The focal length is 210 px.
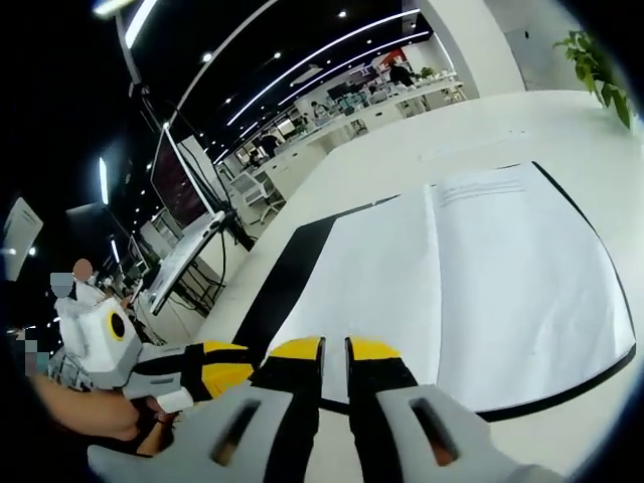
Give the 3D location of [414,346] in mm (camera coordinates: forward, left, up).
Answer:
(145, -66, -79)

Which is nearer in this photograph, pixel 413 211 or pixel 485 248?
pixel 485 248

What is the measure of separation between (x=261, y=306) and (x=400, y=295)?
0.223 meters

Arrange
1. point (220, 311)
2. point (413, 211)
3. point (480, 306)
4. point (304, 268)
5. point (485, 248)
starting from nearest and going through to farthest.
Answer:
1. point (480, 306)
2. point (485, 248)
3. point (413, 211)
4. point (304, 268)
5. point (220, 311)

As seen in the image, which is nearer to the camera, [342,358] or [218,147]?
[342,358]

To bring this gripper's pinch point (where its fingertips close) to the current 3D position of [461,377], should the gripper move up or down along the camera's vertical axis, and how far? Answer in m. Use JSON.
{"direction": "down", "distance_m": 0.028}

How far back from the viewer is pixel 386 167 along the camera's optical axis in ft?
1.530

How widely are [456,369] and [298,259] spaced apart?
0.980 ft

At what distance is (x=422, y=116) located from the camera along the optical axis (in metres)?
0.729

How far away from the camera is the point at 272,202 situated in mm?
3178

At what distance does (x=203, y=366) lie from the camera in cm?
14.0

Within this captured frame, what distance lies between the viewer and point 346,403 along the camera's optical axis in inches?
5.46

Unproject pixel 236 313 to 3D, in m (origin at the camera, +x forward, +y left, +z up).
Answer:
(0.344, 0.169, -0.121)

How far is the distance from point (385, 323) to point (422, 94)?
2418 millimetres

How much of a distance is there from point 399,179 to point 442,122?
39.3cm

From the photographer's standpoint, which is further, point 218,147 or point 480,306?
point 218,147

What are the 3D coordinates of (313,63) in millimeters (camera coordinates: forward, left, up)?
(4365, 482, 5172)

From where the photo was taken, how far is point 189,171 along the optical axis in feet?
1.146

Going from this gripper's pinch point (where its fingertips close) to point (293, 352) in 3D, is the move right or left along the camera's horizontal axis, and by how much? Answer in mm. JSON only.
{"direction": "left", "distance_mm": 19}

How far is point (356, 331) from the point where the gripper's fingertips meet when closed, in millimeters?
71

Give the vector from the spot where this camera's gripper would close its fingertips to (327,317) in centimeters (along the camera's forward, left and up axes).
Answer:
(10.1, 0.7, -1.7)

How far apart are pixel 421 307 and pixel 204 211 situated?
1.456ft

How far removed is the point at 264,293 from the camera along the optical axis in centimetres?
34.4

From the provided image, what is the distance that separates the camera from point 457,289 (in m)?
0.157

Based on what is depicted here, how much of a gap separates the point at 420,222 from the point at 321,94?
6.197 meters

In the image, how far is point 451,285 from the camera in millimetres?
164

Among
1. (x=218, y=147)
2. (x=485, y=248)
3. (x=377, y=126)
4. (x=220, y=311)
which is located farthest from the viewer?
(x=218, y=147)
